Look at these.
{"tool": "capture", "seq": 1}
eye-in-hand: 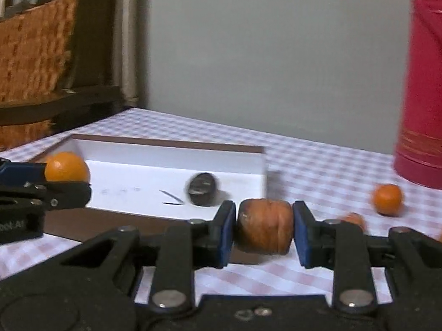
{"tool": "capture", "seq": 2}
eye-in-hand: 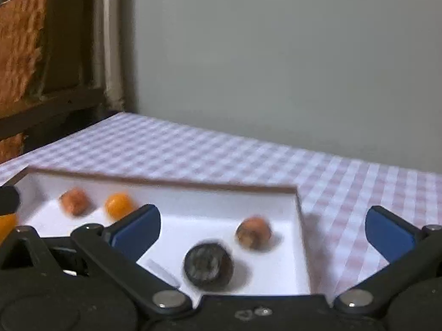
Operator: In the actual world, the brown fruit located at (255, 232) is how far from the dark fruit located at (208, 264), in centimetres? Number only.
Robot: 5.7
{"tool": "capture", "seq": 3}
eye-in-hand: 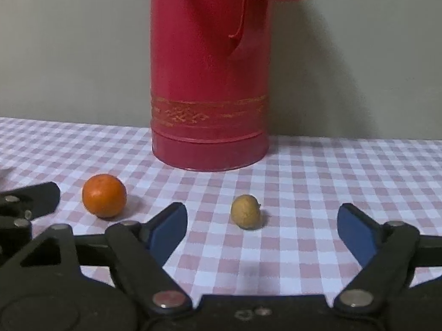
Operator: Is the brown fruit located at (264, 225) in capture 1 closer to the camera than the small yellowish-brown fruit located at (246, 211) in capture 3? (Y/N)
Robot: Y
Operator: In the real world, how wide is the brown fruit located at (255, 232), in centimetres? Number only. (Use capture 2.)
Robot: 3.3
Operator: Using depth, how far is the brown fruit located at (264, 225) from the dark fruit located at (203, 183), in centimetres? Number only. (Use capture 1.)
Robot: 26.6
